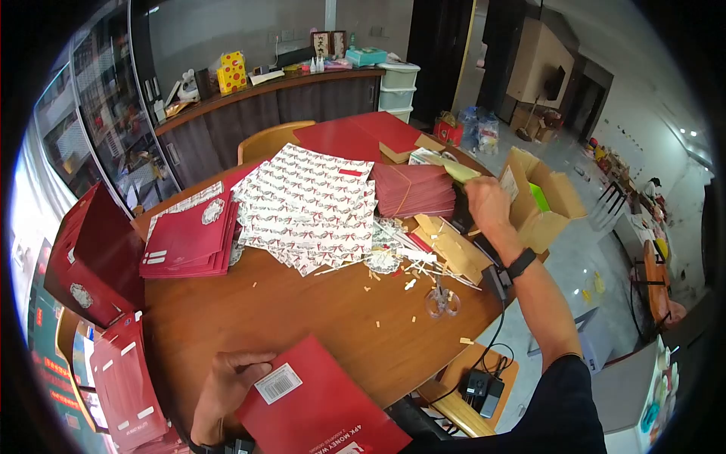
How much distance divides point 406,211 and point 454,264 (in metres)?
0.153

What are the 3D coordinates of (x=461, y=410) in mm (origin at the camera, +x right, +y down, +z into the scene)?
(216, 389, 378)

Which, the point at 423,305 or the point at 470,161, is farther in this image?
the point at 470,161

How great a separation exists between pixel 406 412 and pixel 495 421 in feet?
0.989

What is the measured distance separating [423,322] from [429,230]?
0.676 ft

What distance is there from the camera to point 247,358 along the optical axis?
26.4 centimetres

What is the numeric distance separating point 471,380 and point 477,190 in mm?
536

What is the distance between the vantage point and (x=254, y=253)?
436 mm

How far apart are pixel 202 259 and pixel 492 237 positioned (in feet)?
1.772

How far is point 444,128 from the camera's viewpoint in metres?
1.941

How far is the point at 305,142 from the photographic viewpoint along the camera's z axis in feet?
5.748

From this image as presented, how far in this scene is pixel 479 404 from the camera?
48.6 centimetres

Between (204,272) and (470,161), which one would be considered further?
(470,161)

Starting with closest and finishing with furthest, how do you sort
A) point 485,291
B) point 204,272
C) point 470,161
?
point 204,272, point 485,291, point 470,161

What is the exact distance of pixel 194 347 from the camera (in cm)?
30.2

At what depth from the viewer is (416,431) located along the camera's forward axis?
430 millimetres

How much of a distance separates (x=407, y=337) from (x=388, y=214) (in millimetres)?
255

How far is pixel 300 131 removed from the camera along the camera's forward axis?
1868mm

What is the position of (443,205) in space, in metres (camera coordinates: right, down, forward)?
(0.178, -0.072, 0.507)

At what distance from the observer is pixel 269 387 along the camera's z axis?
0.891 feet

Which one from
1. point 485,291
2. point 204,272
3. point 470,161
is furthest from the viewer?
point 470,161

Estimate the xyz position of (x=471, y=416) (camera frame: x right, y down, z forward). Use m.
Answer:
(0.241, 0.407, 0.366)

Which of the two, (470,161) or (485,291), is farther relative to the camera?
(470,161)
